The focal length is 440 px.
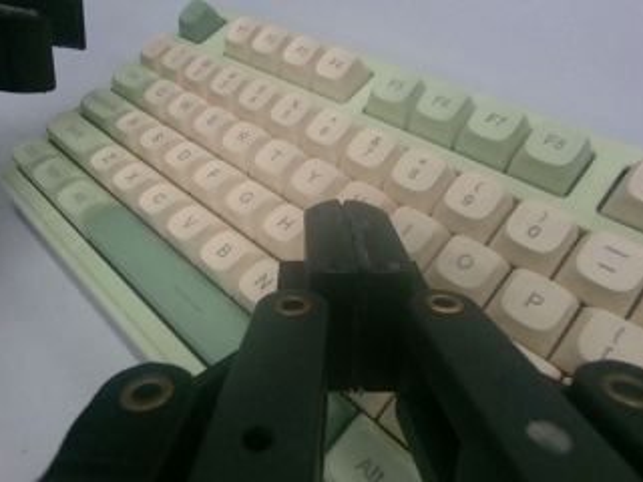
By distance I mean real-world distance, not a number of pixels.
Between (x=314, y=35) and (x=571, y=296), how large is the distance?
211 millimetres

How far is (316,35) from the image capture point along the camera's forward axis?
0.256 metres

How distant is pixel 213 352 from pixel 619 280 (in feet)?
0.334

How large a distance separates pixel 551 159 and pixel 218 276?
10.3 centimetres

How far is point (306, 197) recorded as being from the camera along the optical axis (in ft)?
0.470

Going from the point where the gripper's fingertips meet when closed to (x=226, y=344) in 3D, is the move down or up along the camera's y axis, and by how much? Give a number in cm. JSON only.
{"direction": "down", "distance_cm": 2.1}

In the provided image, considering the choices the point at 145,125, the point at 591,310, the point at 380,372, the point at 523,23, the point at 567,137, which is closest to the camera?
the point at 380,372

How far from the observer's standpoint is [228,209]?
147mm

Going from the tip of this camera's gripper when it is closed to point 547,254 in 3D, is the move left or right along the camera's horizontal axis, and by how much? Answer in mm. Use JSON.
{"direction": "right", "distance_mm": 52}

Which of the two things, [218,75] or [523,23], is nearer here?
[218,75]

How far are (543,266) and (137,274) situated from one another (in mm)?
121

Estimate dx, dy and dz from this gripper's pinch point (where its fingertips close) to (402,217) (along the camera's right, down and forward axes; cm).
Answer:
(1.8, -1.3, 1.7)

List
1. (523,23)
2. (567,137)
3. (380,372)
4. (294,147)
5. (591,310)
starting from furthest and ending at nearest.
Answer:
(523,23) > (294,147) > (567,137) > (591,310) > (380,372)

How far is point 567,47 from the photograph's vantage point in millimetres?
211

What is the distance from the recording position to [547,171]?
0.418 ft

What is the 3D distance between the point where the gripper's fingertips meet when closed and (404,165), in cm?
4.4

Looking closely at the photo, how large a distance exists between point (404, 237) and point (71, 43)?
0.169 m

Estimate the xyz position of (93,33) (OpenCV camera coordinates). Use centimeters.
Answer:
(-16.3, -14.8, 30.5)

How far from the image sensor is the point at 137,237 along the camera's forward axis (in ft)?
0.488

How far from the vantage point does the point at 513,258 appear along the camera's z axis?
11.9 cm

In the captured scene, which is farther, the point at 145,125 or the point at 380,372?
the point at 145,125

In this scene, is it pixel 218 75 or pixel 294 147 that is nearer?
pixel 294 147

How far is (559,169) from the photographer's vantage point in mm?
125

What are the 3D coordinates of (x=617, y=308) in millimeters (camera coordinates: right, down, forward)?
(71, 16, 106)

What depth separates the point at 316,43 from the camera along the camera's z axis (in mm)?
177

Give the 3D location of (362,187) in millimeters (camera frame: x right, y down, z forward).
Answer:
(13, -17, 139)

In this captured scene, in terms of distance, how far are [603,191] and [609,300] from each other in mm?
37
